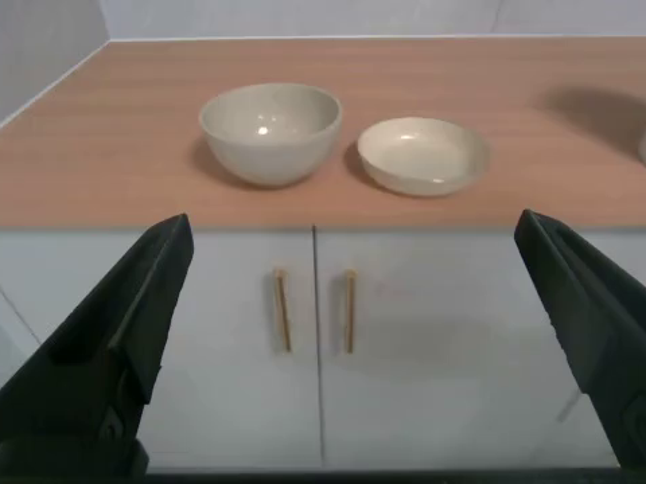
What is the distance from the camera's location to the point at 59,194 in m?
0.430

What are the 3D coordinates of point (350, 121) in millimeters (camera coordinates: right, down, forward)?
(35, -155, 567)

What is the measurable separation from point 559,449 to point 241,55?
91.3cm

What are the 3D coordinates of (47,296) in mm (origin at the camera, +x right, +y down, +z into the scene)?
(-322, 64, 509)

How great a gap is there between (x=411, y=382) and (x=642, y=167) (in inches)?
15.71

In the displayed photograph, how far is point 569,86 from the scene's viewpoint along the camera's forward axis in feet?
2.234

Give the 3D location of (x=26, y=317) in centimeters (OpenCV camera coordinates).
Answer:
(-36.8, 9.4, 53.9)

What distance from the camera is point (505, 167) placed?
0.481 metres

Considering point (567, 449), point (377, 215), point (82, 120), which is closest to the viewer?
point (377, 215)

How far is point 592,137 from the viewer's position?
1.787 ft

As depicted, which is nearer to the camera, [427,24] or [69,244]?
[69,244]

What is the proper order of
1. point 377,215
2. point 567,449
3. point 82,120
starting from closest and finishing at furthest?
point 377,215 < point 82,120 < point 567,449

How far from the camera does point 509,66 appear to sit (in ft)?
2.431

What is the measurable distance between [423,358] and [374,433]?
24.2cm

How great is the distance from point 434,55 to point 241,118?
1.502 ft

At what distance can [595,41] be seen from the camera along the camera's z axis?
0.842 meters

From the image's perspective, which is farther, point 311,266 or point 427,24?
point 427,24

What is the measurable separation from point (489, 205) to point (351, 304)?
0.182 metres

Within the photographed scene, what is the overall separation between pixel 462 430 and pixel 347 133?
538 mm

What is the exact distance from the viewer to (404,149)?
0.499 meters

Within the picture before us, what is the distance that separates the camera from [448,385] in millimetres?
639

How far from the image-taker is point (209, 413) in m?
0.718

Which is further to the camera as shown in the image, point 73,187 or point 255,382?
point 255,382
